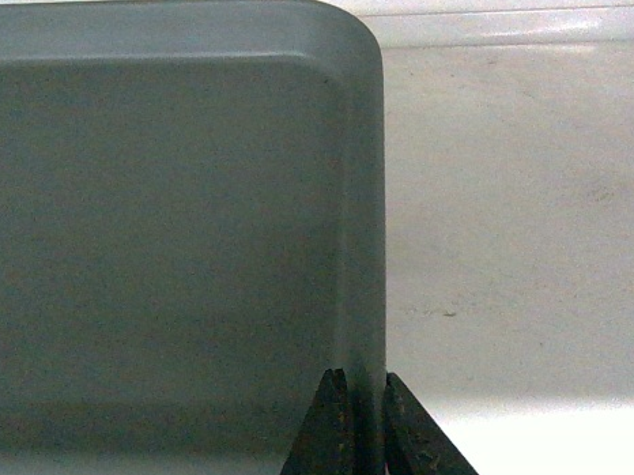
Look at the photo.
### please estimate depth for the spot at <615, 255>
The camera is 0.229 m from the spot at <615, 255>.

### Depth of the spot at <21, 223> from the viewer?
The depth is 0.138 m.

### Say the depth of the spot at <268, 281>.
Estimated at 0.125 m.

